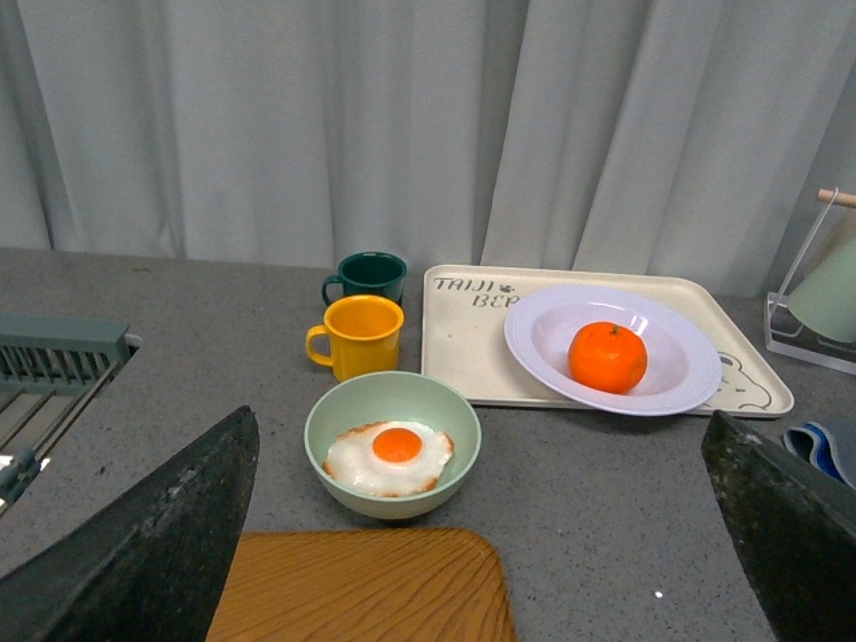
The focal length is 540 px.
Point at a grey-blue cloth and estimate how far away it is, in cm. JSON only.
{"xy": [824, 442], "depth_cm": 47.0}
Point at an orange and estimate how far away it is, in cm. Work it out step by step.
Pixel: (607, 355)
Edges: (572, 345), (645, 369)
Size in the image = sqrt((645 - 572)^2 + (369 - 345)^2) = 77 px
Physical size ≈ 7.4 cm
Distance = focal length * physical size / size in the image = 540 * 7.4 / 77 = 51.9 cm
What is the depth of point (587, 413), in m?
0.521
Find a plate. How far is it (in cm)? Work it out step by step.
Pixel: (682, 377)
Edges: (507, 315), (718, 385)
Size in the image = sqrt((718 - 507)^2 + (385 - 315)^2) = 222 px
Physical size ≈ 22.5 cm
Distance = focal length * physical size / size in the image = 540 * 22.5 / 222 = 54.7 cm
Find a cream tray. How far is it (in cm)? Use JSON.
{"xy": [468, 300], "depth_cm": 67.9}
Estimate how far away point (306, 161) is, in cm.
65.4
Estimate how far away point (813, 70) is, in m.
0.567
